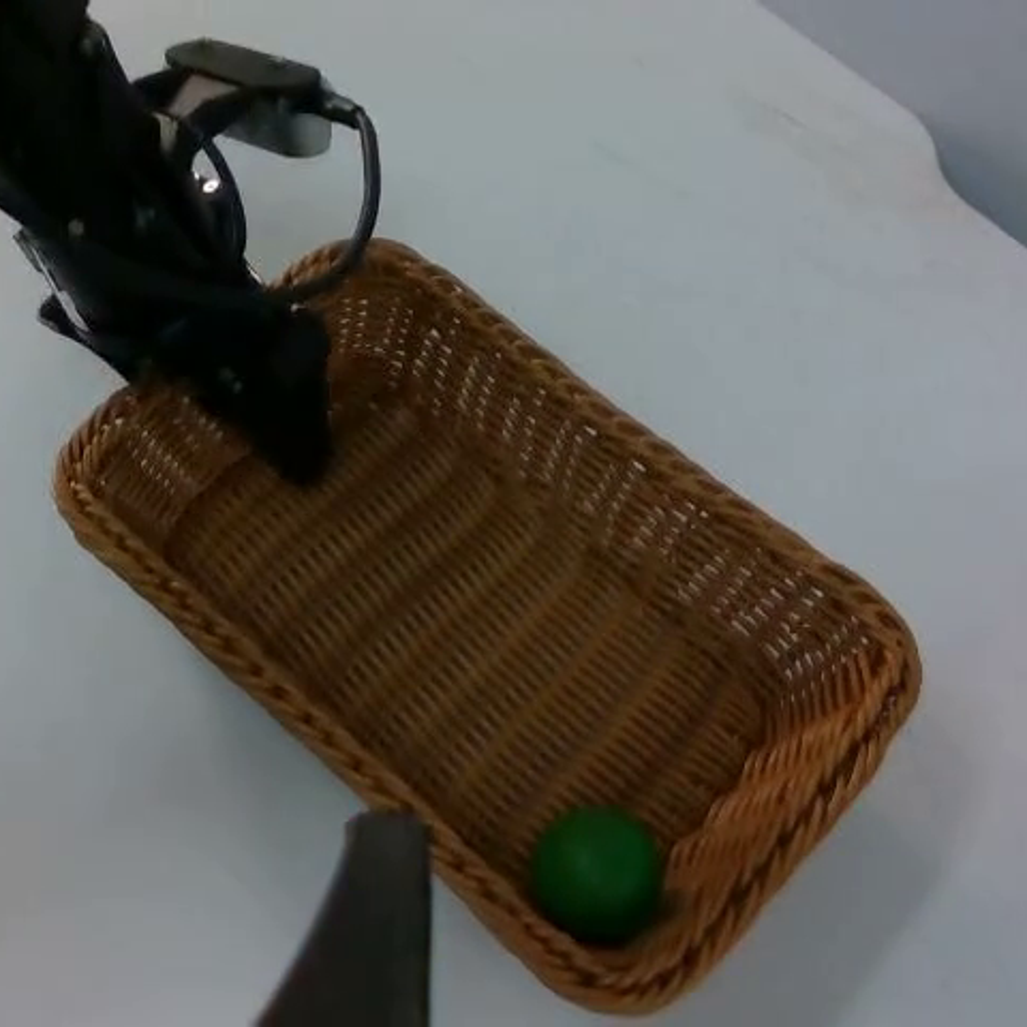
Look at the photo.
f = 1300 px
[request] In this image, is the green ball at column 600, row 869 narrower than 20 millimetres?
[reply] No
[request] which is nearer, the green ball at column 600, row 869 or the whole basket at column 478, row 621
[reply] The green ball
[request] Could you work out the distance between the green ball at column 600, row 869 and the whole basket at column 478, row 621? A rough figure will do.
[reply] 13 centimetres
